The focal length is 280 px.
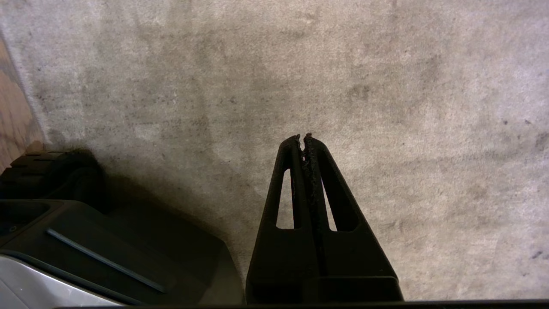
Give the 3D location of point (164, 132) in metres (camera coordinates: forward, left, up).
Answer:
(0.430, 0.174, 0.030)

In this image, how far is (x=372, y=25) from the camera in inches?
14.81

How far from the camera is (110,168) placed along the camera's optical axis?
45.1cm

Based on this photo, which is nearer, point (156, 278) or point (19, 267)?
point (19, 267)

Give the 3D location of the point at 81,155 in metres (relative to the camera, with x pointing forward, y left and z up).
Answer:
(0.411, 0.291, -0.005)

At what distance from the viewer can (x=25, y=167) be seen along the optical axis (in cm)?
35.4

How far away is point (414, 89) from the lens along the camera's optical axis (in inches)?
16.08

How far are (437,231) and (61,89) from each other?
0.655 metres

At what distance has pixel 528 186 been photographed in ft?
1.551

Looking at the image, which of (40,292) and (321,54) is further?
(321,54)

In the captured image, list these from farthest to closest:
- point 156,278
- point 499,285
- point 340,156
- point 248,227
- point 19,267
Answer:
1. point 499,285
2. point 248,227
3. point 340,156
4. point 156,278
5. point 19,267

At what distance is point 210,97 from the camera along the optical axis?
1.351 ft

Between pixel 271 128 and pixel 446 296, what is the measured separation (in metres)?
0.500

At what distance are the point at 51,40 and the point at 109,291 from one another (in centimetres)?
34.6

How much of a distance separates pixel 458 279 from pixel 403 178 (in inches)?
10.43

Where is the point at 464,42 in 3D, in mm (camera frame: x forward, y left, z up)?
(386, -257, 151)

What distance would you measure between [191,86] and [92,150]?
0.196 m

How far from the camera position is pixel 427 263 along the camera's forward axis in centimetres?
52.9

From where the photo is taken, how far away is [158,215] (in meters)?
0.418

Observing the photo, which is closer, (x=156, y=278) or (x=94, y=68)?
(x=156, y=278)

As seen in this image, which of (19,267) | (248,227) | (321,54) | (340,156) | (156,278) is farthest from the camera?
(248,227)

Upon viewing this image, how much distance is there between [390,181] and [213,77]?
0.325 m

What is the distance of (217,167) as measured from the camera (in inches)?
17.84
